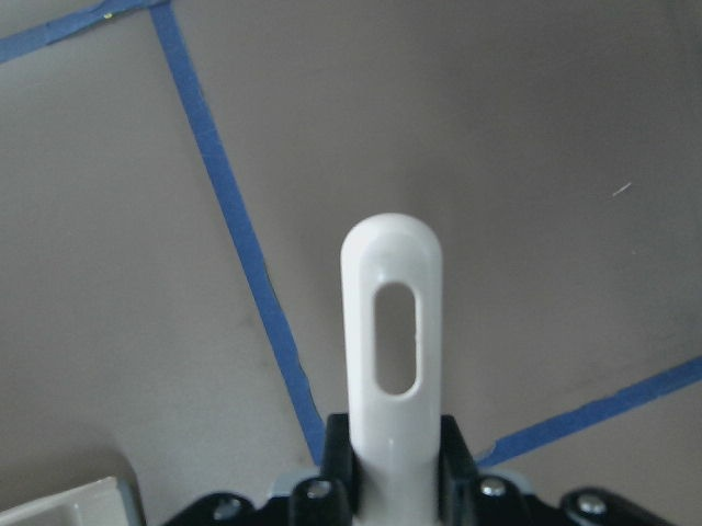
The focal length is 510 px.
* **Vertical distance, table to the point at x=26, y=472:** 0 mm
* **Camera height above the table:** 221 mm
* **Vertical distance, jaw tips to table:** 60 mm
